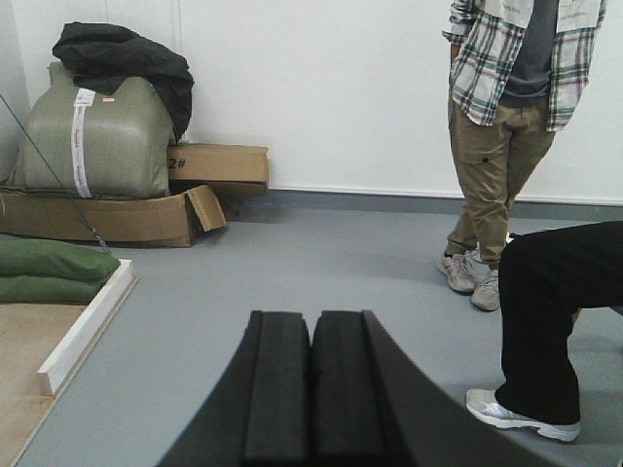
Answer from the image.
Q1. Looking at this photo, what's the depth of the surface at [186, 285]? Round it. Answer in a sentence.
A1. The camera is 6 feet from the surface at [186, 285].

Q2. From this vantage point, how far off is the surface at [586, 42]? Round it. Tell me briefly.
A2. 5 feet.

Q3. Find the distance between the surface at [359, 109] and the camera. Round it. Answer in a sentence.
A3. The surface at [359, 109] sits about 8 feet away.

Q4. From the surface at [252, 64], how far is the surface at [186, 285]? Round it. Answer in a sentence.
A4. I'd say 4 feet.

